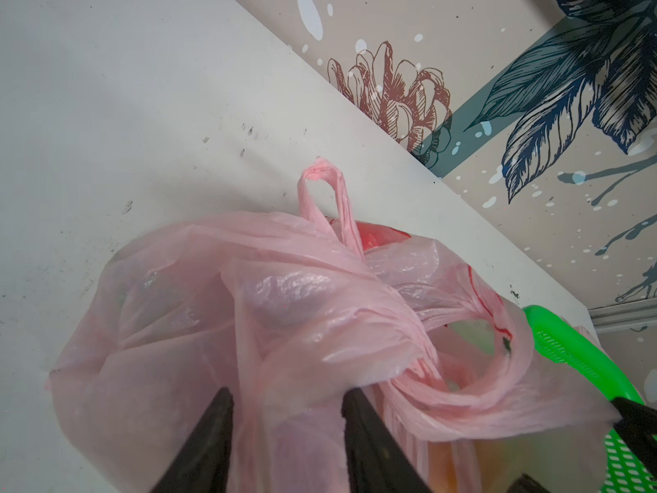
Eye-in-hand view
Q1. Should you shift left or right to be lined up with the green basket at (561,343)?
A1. right

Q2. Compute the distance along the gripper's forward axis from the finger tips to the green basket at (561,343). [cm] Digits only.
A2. 17.7

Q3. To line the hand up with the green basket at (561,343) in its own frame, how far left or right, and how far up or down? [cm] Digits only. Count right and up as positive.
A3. [32.8, -16.1]

